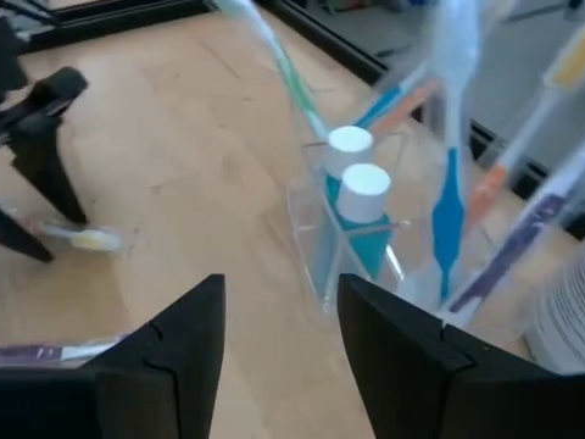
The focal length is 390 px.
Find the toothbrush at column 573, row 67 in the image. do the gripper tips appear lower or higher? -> lower
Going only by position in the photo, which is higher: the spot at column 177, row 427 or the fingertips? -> the fingertips
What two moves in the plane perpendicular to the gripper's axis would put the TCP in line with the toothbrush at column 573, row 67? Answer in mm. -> right: 117 mm and up: 59 mm
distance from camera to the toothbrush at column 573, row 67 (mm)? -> approximately 151 mm
